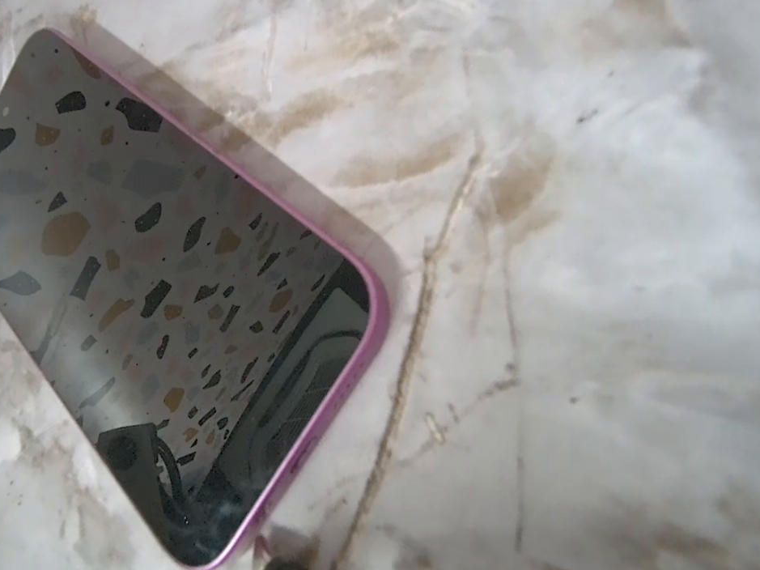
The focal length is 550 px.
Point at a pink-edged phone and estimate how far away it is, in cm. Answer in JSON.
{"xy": [197, 319], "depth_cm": 12.0}
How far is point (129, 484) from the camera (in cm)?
12.4
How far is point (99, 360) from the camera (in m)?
0.135
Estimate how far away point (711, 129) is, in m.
0.085
